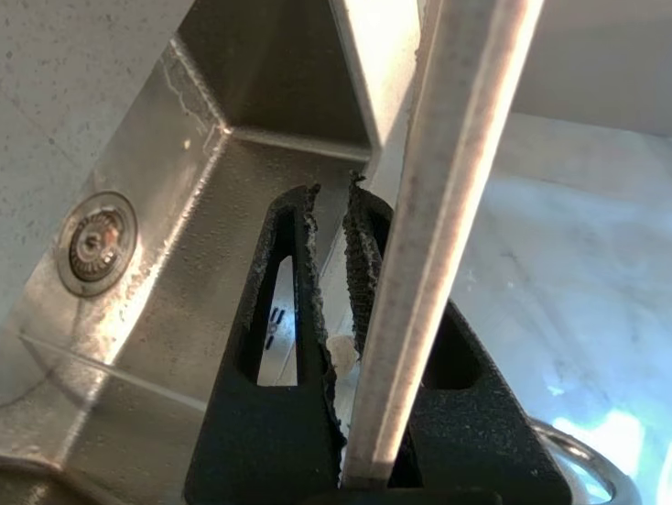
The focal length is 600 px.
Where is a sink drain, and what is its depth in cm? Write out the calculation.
Location: (98, 233)
Edge pixels: (76, 293), (115, 193)
Size in pixels = sqrt((115 - 76)^2 + (293 - 193)^2) = 107 px
True size ≈ 11.4 cm
Distance from the camera = focal length * true size / size in pixels = 600 * 11.4 / 107 = 63.9 cm
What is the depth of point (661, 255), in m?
0.679
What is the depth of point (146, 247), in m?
0.715
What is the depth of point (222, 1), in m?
0.579
